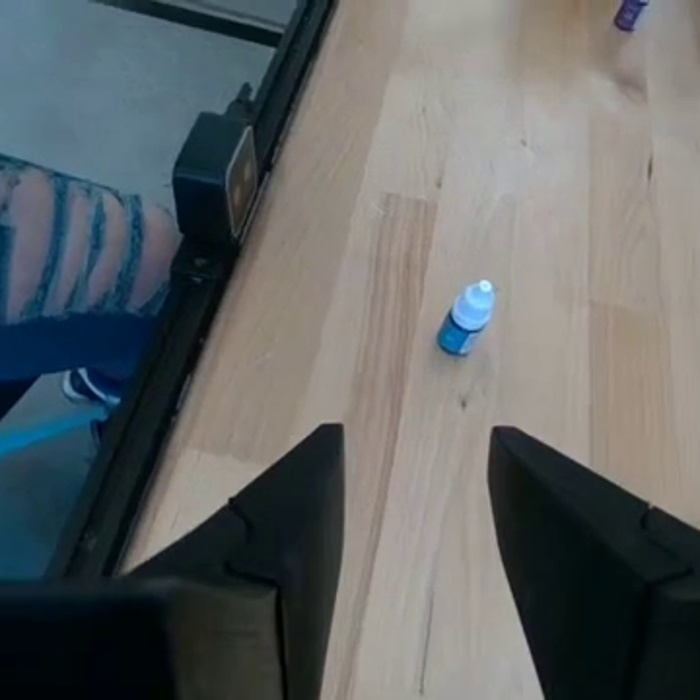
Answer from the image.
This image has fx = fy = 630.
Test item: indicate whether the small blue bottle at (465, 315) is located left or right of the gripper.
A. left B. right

B

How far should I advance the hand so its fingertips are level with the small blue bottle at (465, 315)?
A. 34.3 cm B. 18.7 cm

B

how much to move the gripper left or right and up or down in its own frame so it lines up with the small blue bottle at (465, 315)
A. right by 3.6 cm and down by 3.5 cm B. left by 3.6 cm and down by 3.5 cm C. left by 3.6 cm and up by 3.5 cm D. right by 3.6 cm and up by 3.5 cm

A

